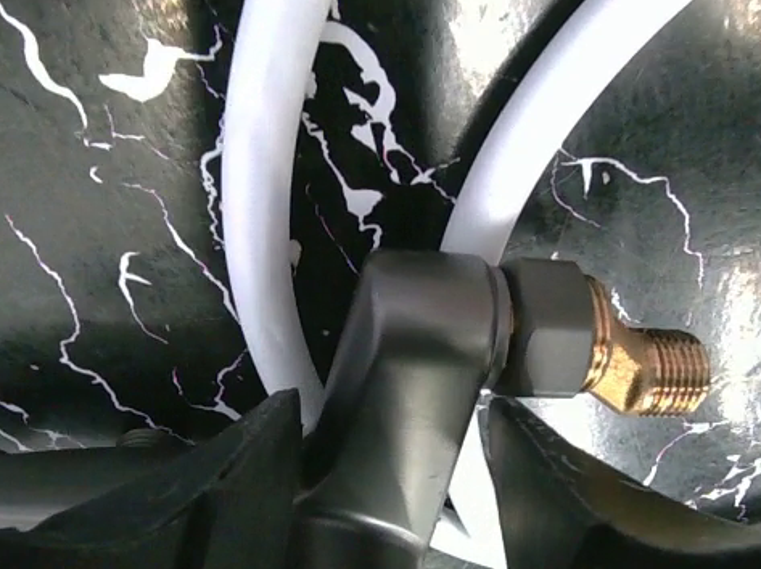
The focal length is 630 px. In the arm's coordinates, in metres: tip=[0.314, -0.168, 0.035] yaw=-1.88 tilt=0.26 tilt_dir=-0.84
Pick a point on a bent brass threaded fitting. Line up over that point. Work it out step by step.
Bent brass threaded fitting: pixel (650, 373)
Spot straight below the gripper: (393, 405)
Gap right in the image ~ 0.048 m
Gap up in the image ~ 0.024 m
Image right, in the arm's axes = (cos(yaw), sin(yaw)) = (cos(-1.88), sin(-1.88)) = (-0.304, -0.953)
Image up, in the arm's axes = (-sin(yaw), cos(yaw)) = (0.953, -0.304)
Move = gap right * image right + gap up * image up = 0.048 * (-0.304, -0.953) + 0.024 * (0.953, -0.304) = (0.008, -0.053) m
Target = tip + move = (0.314, -0.168) + (0.008, -0.053) = (0.322, -0.221) m
Distance to move = sqrt(0.008**2 + (-0.053)**2) = 0.054 m
Lined up already (within 0.02 m)? 0.054 >= 0.02, so no
